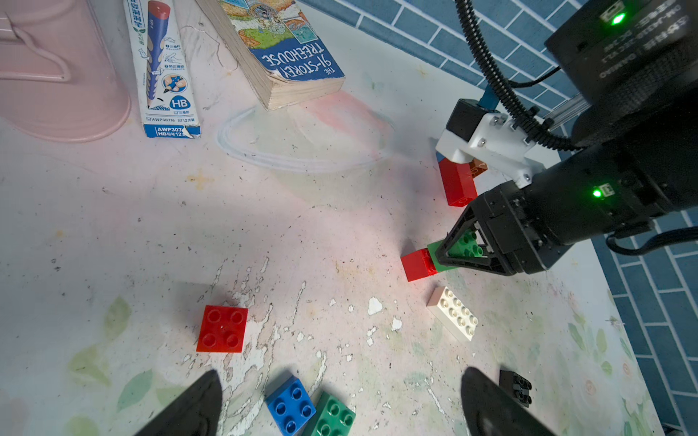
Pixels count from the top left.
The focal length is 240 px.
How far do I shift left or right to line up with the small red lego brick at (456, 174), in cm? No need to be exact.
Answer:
right by 18 centimetres
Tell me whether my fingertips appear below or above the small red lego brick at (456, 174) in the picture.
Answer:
below
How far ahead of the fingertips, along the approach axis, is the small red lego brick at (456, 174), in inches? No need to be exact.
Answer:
around 13 inches
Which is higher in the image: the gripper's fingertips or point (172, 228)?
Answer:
point (172, 228)
